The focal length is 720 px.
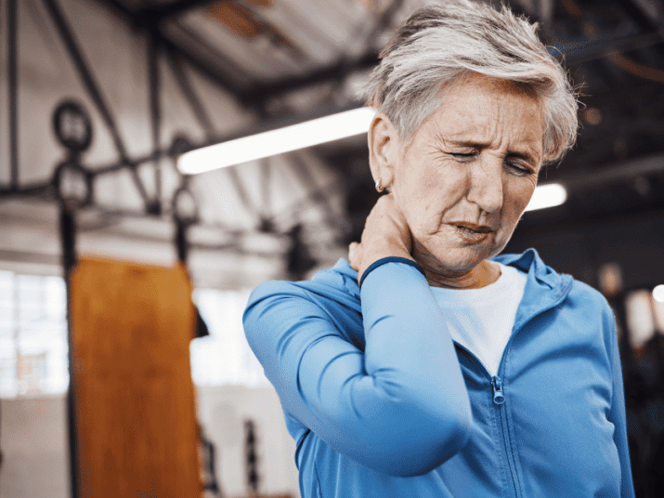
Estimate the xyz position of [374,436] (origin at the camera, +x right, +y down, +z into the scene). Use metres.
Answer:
(0.04, 0.19, 0.73)

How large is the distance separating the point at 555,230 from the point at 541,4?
29.1 feet

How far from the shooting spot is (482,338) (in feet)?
3.30

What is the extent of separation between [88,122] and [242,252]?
280cm

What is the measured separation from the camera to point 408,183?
3.03 ft

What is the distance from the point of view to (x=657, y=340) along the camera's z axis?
762cm

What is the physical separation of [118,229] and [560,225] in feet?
24.0

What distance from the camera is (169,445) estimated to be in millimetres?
6341

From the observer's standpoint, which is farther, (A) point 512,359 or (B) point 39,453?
(B) point 39,453

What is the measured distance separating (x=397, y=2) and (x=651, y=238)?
6219mm

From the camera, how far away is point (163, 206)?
844 centimetres

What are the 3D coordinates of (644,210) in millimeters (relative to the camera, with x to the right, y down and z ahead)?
(4951, -611, 11104)

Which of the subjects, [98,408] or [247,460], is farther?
[247,460]

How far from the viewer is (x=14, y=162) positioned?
6741 mm

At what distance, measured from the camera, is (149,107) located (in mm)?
8616

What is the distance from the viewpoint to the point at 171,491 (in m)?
6.27

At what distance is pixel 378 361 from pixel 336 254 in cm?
1018

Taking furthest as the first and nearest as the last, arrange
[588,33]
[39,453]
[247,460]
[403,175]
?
[247,460] → [39,453] → [588,33] → [403,175]

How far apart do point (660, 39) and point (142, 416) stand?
4.83 m

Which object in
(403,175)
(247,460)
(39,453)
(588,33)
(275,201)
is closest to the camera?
(403,175)

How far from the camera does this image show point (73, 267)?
19.9 ft

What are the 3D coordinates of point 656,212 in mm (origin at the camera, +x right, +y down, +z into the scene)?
(5109, -579, 11054)

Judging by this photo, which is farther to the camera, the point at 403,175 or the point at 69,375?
the point at 69,375
